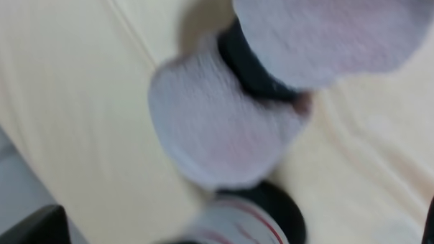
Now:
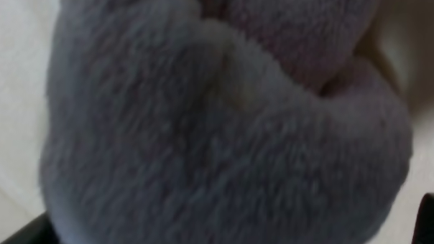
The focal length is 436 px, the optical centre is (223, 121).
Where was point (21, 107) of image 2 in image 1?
out of view
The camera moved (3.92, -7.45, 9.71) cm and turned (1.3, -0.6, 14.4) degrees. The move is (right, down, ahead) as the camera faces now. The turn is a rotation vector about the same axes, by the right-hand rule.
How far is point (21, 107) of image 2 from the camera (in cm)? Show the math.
Match in image 1: out of view, so can't triangulate
Depth by eye ≈ 23.2 cm
